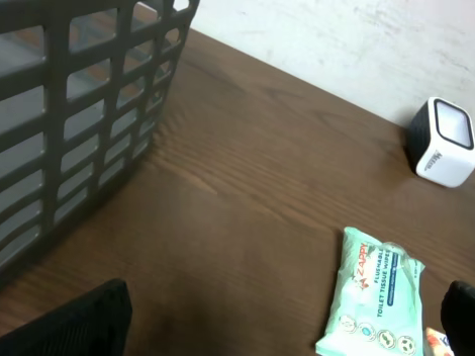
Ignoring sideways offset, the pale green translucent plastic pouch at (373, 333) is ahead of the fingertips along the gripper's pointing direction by 104 millimeters.
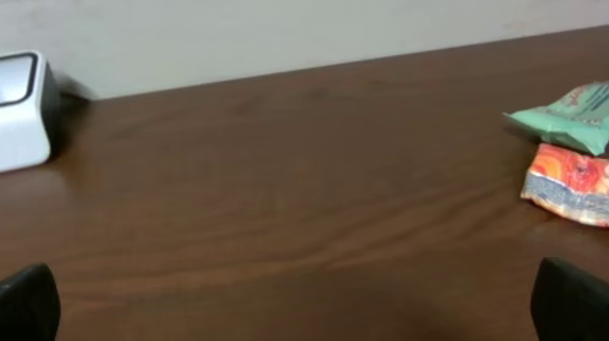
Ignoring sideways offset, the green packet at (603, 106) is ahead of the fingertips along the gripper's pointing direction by 307 millimeters.
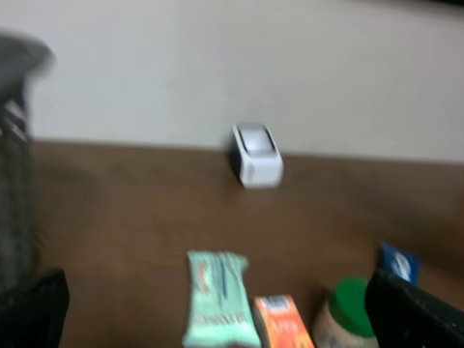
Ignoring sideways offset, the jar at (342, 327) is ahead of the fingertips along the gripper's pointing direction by 160 millimeters.
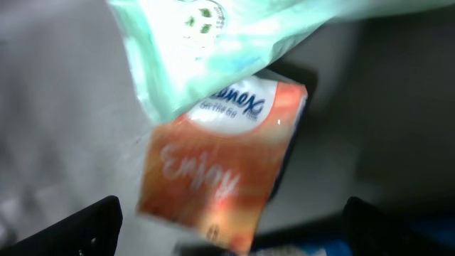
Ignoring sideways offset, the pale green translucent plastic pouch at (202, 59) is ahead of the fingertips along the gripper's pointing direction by 14 millimeters.
